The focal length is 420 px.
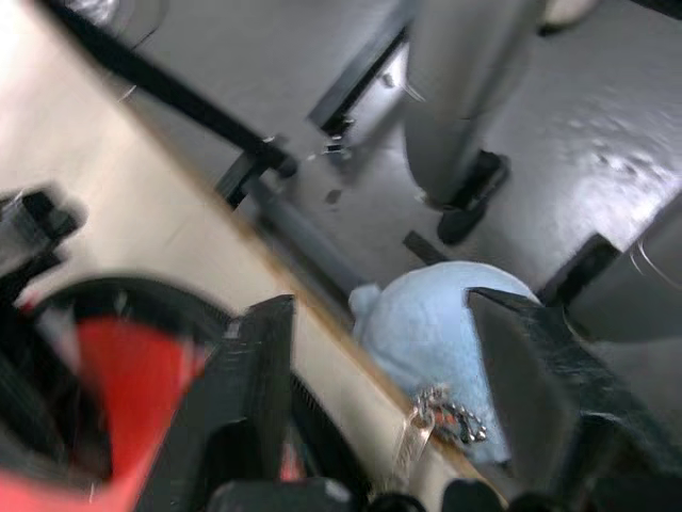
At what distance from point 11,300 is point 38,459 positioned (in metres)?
0.047

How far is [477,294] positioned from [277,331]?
51 millimetres

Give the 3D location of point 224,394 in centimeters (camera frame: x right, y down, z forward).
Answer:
(-1.9, 2.1, 6.7)

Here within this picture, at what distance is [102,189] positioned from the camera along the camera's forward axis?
20.7 centimetres

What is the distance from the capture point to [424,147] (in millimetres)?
433

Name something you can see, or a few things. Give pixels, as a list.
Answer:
- pale blue pouch (448, 332)
- small chain (437, 419)

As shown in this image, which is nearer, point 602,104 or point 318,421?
point 318,421

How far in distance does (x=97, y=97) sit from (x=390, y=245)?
714 millimetres

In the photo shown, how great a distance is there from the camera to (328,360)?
149mm

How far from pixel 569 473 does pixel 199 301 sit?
0.124 m

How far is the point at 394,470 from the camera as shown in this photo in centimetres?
13.4

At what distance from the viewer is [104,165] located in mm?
208

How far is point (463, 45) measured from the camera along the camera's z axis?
0.299 m

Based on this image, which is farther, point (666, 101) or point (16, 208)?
point (666, 101)

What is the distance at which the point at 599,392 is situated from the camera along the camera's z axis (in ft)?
0.210

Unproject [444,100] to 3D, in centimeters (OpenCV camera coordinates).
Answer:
(8.5, -13.4, 35.1)

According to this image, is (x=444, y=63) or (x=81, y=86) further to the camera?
(x=444, y=63)

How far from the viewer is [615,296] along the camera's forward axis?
36.5 centimetres
